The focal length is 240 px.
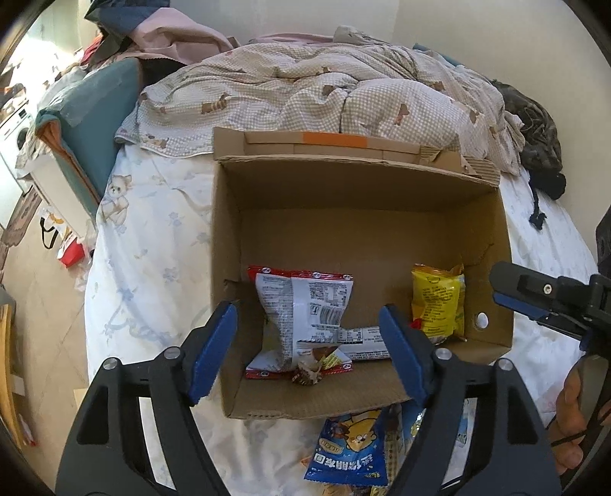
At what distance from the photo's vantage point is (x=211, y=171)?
37.7 centimetres

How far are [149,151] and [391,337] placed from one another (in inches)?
20.41

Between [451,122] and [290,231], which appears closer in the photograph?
[290,231]

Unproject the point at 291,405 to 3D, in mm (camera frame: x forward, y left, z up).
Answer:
(143, 12, -118)

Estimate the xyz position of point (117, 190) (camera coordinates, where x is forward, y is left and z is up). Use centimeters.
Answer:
(33.2, 36.0, 10.4)

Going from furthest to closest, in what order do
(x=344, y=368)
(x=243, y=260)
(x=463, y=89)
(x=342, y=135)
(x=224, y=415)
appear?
(x=463, y=89) > (x=342, y=135) > (x=243, y=260) > (x=344, y=368) > (x=224, y=415)

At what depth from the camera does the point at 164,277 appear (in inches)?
10.22

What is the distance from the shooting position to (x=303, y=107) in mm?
411

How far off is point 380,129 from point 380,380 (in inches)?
15.94

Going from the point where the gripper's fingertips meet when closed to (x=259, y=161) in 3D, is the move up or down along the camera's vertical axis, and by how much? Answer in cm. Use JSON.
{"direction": "up", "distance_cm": 9.3}

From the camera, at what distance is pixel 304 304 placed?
0.200 metres

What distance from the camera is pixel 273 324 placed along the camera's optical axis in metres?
0.197

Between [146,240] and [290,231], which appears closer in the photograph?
[290,231]

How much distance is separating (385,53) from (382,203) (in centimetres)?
57.0

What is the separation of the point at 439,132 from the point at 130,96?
2.491 feet

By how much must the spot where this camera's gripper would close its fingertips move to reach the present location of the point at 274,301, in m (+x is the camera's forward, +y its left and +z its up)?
(0.068, 0.028, -0.014)

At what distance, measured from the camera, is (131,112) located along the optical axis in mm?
427

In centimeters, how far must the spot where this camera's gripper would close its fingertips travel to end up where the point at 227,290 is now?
7.1

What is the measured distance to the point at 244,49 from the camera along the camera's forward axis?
43.5 cm

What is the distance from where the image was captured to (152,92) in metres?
0.436

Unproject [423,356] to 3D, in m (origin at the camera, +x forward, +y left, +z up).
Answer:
(0.070, -0.041, -0.040)

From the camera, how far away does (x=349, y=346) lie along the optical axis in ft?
0.730

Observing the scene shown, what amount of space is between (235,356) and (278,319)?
49 mm

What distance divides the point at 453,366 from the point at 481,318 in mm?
230

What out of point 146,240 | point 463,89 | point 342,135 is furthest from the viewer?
point 463,89

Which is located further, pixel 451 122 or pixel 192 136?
pixel 192 136

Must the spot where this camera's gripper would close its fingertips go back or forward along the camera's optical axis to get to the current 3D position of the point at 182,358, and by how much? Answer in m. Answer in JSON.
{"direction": "back", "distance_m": 0.062}
